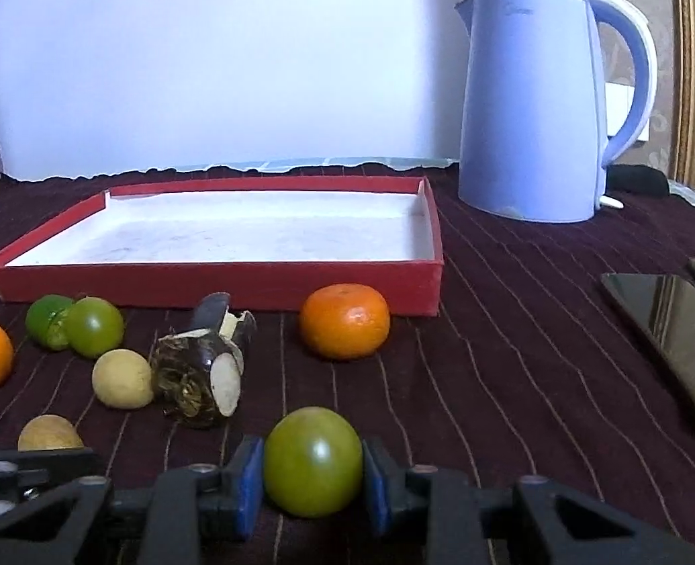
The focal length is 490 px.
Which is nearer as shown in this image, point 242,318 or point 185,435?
point 185,435

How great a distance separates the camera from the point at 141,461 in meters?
0.177

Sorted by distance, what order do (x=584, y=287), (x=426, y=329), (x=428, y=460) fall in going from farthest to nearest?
(x=584, y=287)
(x=426, y=329)
(x=428, y=460)

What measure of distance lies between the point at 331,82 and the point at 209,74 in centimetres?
25.7

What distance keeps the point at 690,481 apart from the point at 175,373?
0.212 meters

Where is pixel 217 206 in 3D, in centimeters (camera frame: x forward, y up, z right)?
(45.6, 7.2, -12.1)

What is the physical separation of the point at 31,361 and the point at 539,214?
1.406 ft

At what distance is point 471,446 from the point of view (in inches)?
7.10

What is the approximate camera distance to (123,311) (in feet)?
0.963

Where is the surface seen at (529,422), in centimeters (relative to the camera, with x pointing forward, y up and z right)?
(19.2, -5.6, 7.6)

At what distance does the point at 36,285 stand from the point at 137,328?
0.095 m

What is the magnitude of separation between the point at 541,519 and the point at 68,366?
24.8 centimetres

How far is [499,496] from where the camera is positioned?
8.7cm

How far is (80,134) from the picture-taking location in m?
1.048

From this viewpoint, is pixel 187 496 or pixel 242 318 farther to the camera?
pixel 242 318

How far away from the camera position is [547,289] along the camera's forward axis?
30.7 cm

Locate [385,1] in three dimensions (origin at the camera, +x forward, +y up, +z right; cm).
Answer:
(82.5, 52.1, 7.7)

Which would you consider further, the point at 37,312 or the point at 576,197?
the point at 576,197

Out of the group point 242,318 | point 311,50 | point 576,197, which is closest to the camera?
point 242,318

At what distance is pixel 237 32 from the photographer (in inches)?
35.39

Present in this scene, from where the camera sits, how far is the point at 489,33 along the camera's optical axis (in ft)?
1.382

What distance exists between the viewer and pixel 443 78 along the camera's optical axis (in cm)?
86.4

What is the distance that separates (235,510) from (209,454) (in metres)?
0.103
